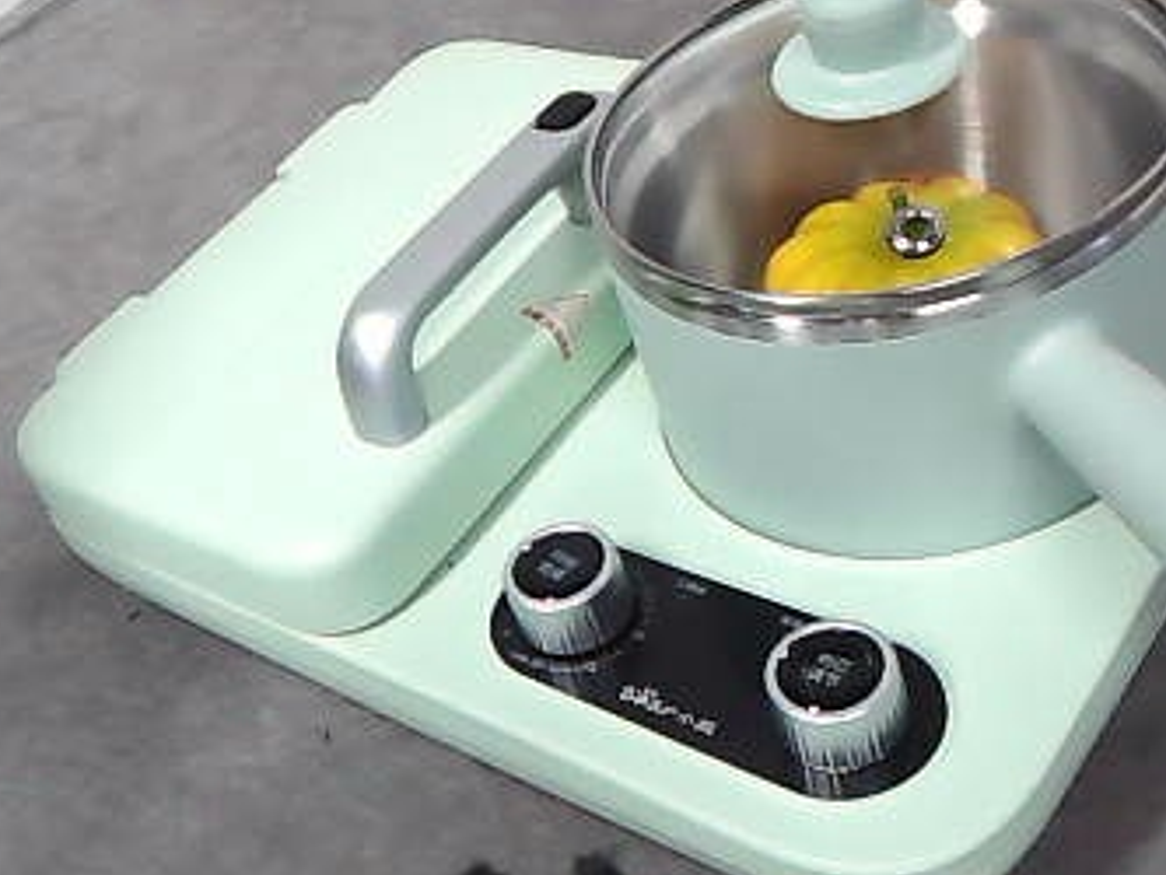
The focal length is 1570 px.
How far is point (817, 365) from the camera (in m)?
0.385
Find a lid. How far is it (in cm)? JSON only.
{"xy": [1052, 89], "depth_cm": 42.5}
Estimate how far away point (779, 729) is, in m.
0.398
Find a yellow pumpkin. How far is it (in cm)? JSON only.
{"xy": [835, 253], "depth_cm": 43.4}
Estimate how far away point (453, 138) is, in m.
0.574
